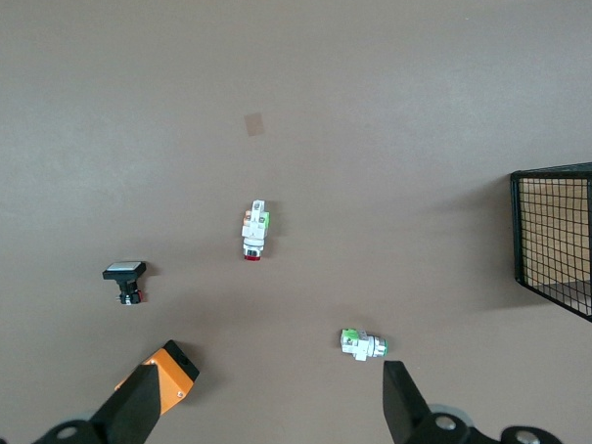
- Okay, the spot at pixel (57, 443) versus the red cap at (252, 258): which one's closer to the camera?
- The spot at pixel (57, 443)
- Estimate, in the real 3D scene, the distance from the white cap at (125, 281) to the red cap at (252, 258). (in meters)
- 0.184 meters
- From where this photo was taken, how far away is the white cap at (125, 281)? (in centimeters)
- 53.2 centimeters
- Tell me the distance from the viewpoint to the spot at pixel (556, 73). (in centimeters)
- 49.1 centimeters
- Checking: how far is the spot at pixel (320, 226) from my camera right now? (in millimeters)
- 537 millimeters
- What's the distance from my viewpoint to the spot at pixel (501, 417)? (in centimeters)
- 55.8 centimeters
